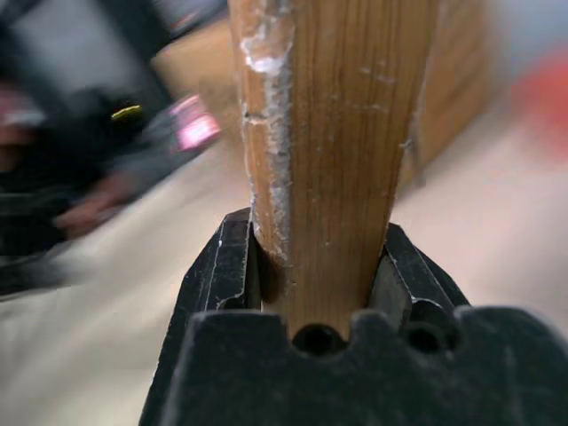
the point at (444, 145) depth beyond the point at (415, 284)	0.31 metres.
